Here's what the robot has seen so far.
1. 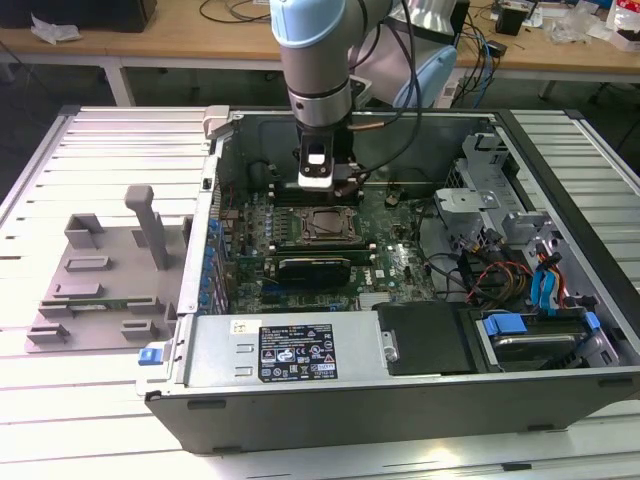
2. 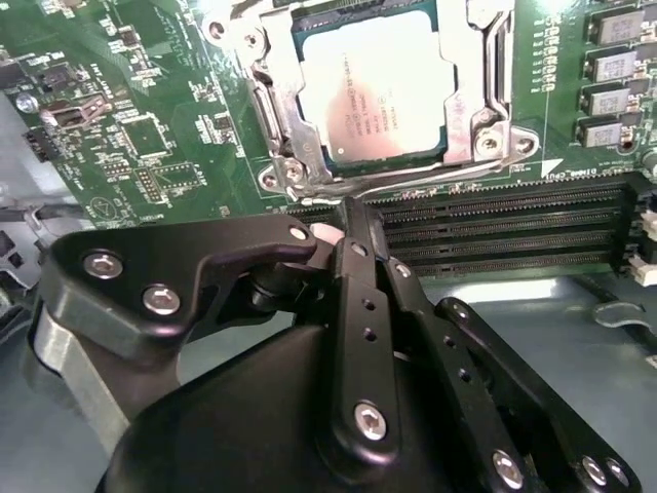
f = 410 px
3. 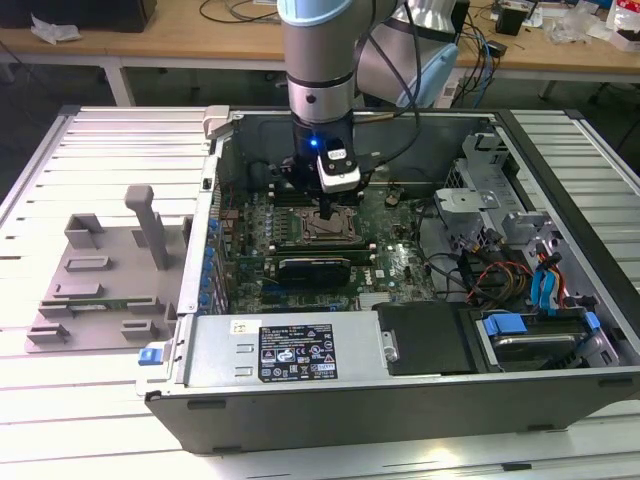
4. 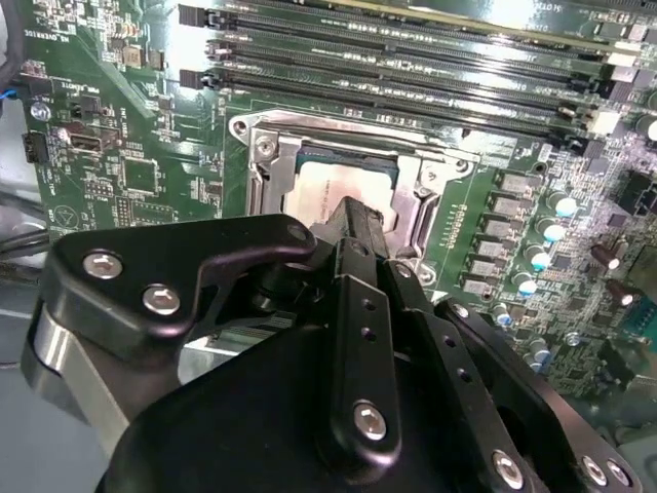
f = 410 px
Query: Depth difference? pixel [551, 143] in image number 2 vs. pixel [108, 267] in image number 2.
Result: About 2.7 inches.
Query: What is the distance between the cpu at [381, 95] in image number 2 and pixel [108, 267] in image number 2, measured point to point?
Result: It's about 3.8 inches.
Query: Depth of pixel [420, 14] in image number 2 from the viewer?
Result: Pixel [420, 14] in image number 2 sits about 4.6 inches away.
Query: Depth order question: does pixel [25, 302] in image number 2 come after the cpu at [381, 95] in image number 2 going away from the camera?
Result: Yes.
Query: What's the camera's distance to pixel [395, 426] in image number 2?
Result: About 2.5 inches.
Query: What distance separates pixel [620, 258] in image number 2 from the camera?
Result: 5.9 inches or so.
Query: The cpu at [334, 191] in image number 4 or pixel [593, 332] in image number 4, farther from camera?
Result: Pixel [593, 332] in image number 4 is more distant.
